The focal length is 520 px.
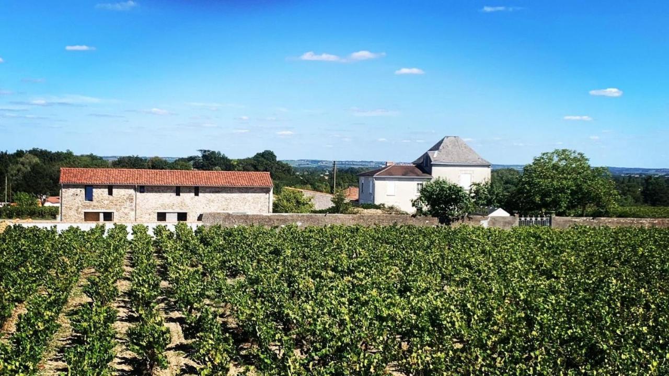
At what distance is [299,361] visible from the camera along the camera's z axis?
10195 millimetres

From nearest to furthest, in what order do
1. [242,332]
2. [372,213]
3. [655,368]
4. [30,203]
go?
[655,368], [242,332], [372,213], [30,203]

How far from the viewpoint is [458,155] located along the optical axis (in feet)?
160

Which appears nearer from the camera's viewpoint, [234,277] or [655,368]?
[655,368]

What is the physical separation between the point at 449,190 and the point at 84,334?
2285 cm

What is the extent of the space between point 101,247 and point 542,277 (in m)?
17.1

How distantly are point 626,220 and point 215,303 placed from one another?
27.8 metres

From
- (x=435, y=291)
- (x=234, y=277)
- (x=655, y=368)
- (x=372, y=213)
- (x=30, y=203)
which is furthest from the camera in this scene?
(x=30, y=203)

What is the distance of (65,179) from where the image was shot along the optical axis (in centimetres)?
3362

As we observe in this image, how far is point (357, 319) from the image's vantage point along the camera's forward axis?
12453 millimetres

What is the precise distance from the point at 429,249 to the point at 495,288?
677 cm

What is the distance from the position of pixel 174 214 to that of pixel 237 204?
13.9 ft

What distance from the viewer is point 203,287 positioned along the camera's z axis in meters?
15.1

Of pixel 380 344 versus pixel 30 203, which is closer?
pixel 380 344

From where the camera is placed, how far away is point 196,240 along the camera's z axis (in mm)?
22969

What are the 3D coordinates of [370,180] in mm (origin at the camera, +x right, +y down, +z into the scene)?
(3310, -701, 48125)

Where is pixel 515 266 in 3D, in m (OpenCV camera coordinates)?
(6.67, 2.90, 19.16)

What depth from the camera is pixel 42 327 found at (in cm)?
1113

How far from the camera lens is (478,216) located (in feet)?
99.6

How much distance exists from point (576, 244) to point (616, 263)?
415cm

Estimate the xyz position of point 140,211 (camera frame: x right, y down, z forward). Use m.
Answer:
(-12.91, 1.55, 34.69)

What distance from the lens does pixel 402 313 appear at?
1277 cm

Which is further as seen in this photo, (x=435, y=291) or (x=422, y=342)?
(x=435, y=291)
